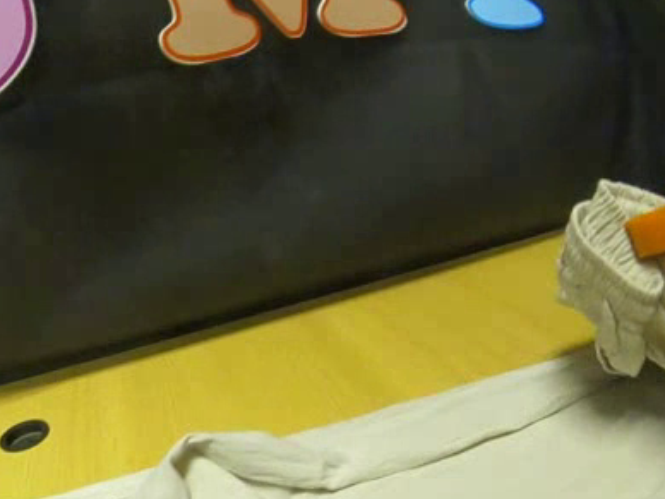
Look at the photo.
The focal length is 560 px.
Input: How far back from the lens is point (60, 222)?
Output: 18 inches
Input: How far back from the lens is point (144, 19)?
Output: 18 inches
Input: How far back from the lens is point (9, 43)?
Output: 16 inches
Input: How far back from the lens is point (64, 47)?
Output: 17 inches
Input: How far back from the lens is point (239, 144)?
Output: 22 inches
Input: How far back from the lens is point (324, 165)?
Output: 24 inches
